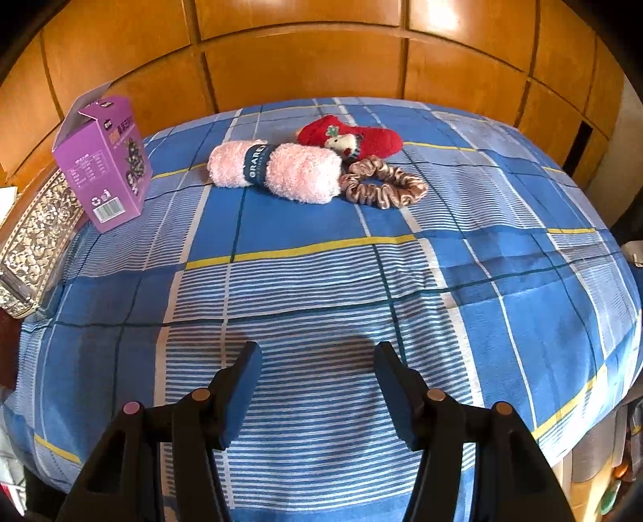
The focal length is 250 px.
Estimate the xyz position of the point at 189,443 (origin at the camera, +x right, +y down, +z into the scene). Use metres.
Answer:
(-0.035, 0.045, 0.051)

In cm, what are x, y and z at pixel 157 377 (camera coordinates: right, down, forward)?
(-9.3, 5.6, 11.5)

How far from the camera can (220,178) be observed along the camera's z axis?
208 mm

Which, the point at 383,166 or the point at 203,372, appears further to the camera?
the point at 383,166

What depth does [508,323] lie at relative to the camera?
0.407 feet

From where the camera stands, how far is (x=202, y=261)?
166 mm

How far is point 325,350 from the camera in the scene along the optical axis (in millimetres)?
126

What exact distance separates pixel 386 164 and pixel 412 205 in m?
0.044

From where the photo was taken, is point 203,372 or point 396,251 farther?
point 396,251

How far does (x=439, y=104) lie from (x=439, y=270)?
51.0 centimetres

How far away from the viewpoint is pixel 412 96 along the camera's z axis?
39.5 centimetres

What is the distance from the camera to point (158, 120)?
358 millimetres

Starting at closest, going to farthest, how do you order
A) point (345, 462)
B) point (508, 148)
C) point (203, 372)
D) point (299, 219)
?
point (345, 462) → point (203, 372) → point (299, 219) → point (508, 148)

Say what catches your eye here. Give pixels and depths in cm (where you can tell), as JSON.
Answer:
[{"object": "dark blue band", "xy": [257, 164]}, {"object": "purple carton", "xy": [105, 163]}, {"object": "pink fluffy roll", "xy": [277, 171], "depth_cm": 18.3}, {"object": "barcode", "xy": [109, 210], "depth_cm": 18.0}]

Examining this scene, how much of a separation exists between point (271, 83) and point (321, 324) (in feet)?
1.541

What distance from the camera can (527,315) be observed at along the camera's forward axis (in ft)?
0.412

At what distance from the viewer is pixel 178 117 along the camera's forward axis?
1.211 feet

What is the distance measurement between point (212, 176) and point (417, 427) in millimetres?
245
